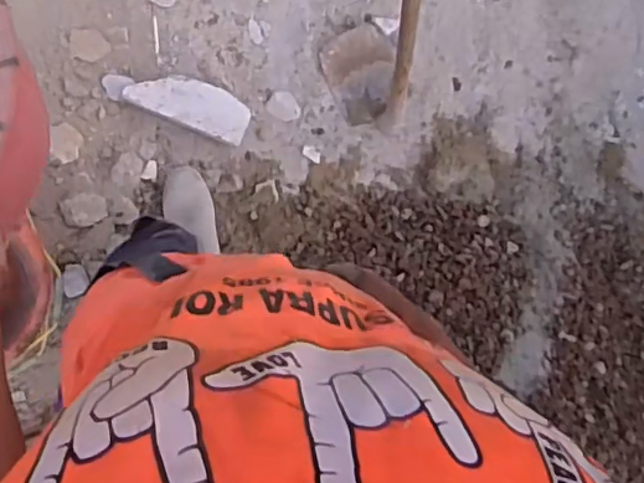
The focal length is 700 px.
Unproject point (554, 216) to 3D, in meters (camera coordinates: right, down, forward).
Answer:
(0.523, -0.056, 1.640)

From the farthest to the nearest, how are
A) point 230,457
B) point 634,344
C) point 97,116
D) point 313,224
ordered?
point 634,344
point 313,224
point 97,116
point 230,457

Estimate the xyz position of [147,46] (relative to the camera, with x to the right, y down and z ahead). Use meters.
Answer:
(-0.366, -0.409, 1.433)

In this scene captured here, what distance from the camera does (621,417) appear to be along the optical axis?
147.0 cm

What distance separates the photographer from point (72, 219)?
4.287ft

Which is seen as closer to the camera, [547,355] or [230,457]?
[230,457]

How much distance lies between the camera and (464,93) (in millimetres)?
1609

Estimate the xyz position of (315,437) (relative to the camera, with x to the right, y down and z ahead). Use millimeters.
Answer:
(-3, 84, 298)

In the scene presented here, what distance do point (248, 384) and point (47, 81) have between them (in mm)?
1184

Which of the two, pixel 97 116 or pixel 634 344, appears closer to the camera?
pixel 97 116

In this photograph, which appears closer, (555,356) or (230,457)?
(230,457)

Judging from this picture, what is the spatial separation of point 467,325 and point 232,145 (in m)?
0.62

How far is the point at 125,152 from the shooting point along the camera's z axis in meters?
1.41

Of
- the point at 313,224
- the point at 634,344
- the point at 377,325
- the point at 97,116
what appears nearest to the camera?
the point at 377,325

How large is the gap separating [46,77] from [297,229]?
0.60 m

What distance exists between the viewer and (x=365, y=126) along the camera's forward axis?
1585 millimetres

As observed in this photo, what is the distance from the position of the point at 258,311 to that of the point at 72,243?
1.02m

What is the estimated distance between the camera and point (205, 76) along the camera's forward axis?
1.47m

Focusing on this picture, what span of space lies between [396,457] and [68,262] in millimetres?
1172

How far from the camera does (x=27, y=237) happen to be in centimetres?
107.6

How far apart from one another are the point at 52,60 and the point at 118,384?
1.18 meters

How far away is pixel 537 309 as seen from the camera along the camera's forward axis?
60.51 inches

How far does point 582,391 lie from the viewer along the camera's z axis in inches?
56.78
